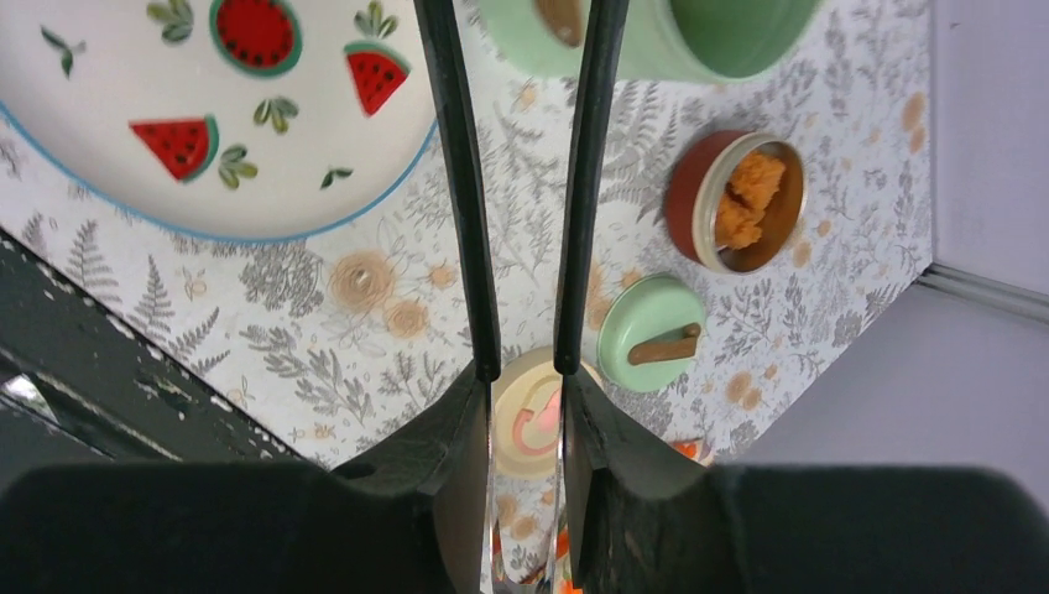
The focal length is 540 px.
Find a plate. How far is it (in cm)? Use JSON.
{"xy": [234, 111], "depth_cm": 27.0}
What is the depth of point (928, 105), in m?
0.592
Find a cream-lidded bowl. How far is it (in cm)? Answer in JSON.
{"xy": [708, 163], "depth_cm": 40.7}
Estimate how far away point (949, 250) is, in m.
0.738
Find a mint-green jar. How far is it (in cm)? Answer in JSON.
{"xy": [762, 27], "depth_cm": 26.0}
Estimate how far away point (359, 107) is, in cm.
29.8
